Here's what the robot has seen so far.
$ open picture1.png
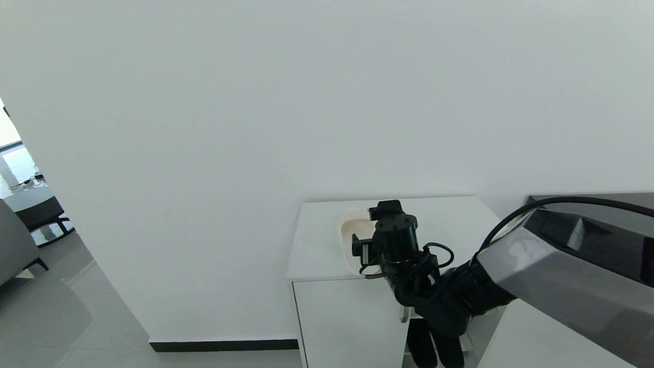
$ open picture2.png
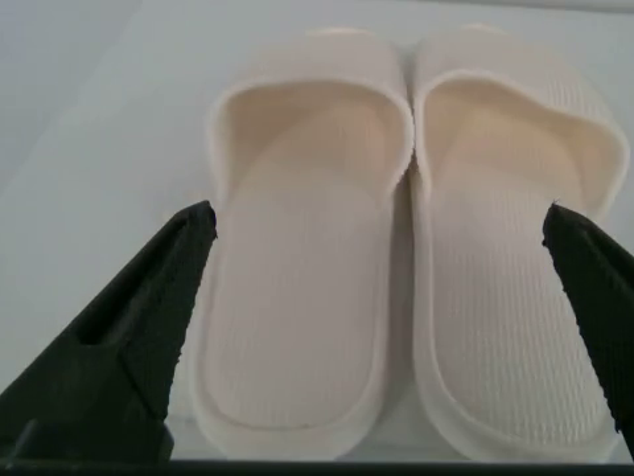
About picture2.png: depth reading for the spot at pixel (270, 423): 0.181 metres
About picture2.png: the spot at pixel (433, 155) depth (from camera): 0.251 metres
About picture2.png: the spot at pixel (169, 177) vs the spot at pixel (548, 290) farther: The spot at pixel (169, 177)
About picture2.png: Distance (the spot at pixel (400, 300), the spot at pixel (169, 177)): 0.160 metres
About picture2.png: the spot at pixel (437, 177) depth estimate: 0.243 metres
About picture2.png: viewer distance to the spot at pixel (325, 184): 0.249 metres
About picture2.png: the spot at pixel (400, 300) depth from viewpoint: 0.209 metres
